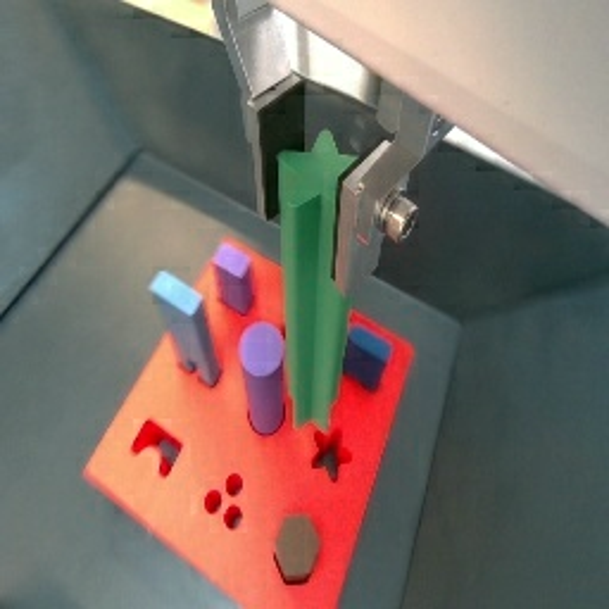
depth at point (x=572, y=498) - 28.3 cm.
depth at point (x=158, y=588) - 33.4 cm.
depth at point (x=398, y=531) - 36.0 cm.
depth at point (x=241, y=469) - 33.0 cm.
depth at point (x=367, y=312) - 45.8 cm.
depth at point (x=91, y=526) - 35.2 cm.
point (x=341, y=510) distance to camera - 32.0 cm.
